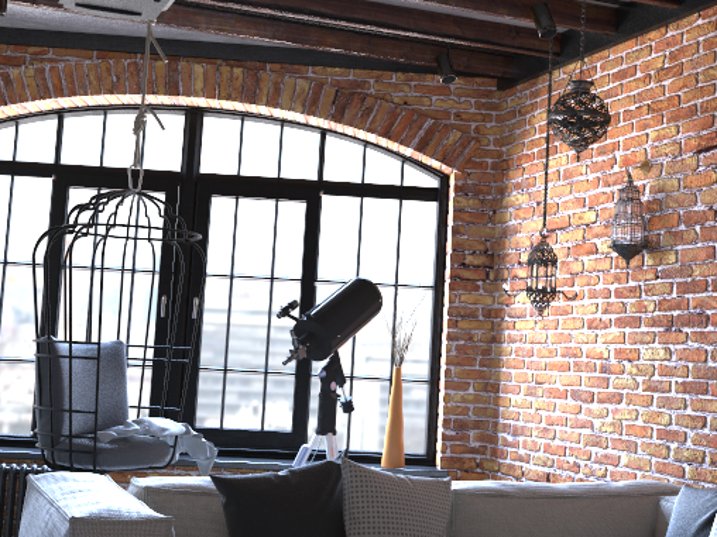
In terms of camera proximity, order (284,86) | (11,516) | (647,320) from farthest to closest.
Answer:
(284,86) > (11,516) > (647,320)

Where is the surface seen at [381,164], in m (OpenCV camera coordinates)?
(0.85, -3.76, 44.93)

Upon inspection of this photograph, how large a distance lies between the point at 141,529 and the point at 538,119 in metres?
3.76

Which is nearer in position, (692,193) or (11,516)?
(692,193)

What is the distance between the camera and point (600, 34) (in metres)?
5.73

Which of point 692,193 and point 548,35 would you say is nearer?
point 692,193

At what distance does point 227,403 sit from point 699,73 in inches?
1573

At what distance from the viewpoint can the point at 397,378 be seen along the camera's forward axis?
6698 millimetres

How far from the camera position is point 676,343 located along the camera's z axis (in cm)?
507

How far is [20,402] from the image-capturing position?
4307 cm

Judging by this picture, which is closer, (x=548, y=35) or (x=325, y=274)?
(x=548, y=35)

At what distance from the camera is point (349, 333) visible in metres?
5.83

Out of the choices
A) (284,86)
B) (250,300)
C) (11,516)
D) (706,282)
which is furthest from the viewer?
(250,300)

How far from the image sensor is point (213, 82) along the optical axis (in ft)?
22.0

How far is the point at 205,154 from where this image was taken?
44.7 meters

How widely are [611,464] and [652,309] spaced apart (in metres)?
0.73

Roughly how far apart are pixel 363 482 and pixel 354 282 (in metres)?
2.14

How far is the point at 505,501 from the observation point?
4365 millimetres

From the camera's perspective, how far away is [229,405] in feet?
145

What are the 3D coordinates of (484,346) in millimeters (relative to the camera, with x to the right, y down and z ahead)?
(678, 415, 6695)

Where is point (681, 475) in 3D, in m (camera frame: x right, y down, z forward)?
(1.29, 0.83, 4.97)

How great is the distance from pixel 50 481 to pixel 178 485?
1.29 ft

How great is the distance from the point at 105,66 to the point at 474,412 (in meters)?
2.69
